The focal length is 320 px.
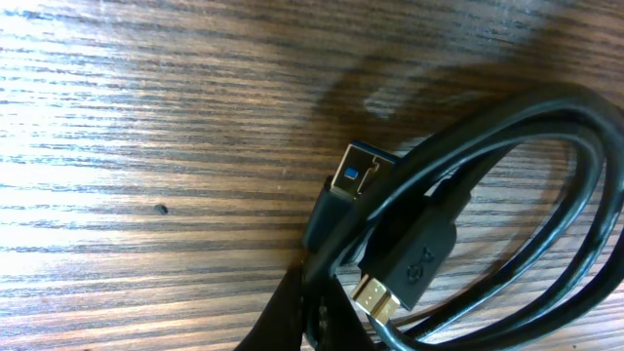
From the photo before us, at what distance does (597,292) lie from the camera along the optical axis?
113mm

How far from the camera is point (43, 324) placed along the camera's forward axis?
84 millimetres

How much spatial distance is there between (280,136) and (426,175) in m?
0.034

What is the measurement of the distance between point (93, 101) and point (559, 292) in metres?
0.161

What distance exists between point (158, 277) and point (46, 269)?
2.5cm

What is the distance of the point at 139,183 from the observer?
68 mm

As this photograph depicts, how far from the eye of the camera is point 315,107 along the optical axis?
6.8 cm

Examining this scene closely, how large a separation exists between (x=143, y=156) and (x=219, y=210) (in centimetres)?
2.1

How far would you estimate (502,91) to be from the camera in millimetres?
77

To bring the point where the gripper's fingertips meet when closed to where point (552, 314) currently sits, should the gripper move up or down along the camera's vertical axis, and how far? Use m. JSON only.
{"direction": "down", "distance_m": 0.019}

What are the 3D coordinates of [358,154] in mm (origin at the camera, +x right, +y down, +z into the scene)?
(11, -5, 74)

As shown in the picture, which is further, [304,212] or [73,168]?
[304,212]

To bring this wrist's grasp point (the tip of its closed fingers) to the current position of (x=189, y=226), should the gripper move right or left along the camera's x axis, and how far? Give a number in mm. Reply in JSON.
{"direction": "left", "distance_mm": 29}

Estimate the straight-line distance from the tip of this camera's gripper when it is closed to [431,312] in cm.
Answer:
6.1

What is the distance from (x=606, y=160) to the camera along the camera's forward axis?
0.293 feet

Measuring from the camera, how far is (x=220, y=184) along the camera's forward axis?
0.240 feet

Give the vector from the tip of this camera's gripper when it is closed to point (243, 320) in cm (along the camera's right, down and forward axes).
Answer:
(-2.2, 1.4, 0.9)

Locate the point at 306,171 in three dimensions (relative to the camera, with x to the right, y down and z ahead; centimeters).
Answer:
(-0.2, -0.1, 7.7)

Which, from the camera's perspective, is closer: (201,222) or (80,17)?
(80,17)

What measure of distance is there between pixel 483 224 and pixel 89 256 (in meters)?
0.115

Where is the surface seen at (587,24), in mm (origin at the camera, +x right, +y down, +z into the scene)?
(64, -35, 73)

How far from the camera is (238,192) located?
0.075 metres

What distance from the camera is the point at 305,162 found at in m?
0.075

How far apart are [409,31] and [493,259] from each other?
9.5 cm

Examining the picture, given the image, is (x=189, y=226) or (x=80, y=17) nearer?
(x=80, y=17)
